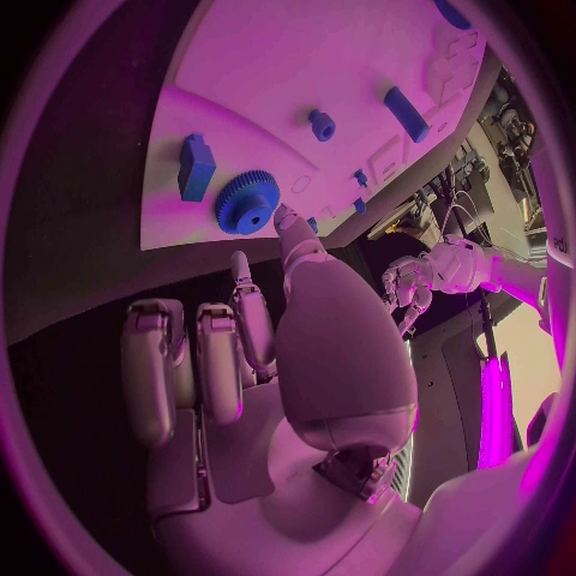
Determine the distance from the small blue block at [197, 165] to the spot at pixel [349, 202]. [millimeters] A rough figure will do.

Roughly 285 millimetres in a straight line.

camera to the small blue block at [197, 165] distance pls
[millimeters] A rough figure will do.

That's 60 millimetres.

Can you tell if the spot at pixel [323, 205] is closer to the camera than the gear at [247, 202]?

no

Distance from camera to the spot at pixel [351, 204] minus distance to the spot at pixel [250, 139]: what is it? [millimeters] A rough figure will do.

About 202 millimetres further away.

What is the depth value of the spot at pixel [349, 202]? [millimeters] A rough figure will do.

About 276 millimetres from the camera.

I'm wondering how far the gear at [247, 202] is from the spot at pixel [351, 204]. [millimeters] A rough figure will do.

I get 248 millimetres.

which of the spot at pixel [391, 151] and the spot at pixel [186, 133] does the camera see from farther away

The spot at pixel [391, 151] is further away.

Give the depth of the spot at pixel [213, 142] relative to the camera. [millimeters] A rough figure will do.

Depth: 76 millimetres.

